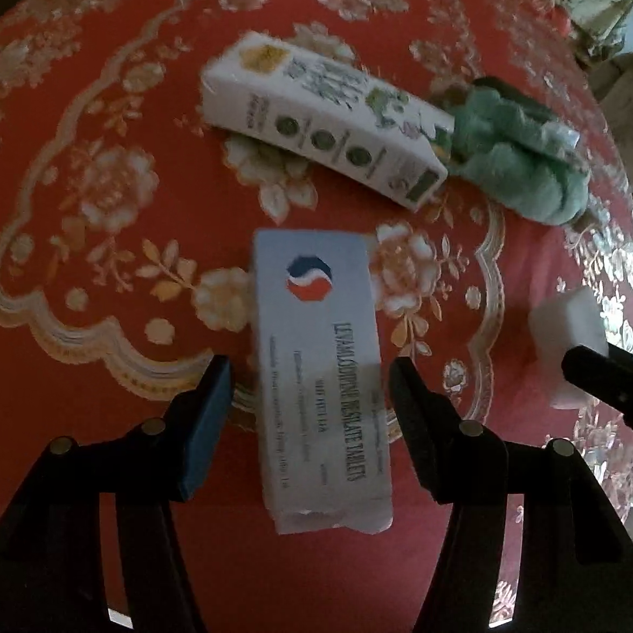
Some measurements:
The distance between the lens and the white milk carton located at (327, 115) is 126 millimeters.
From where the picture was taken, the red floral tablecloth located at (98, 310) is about 124 millimeters away.
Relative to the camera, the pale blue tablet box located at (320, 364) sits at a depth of 117 millimeters.
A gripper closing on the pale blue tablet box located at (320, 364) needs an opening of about 46 millimeters.
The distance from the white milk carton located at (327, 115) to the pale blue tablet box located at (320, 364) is 100 millimeters.
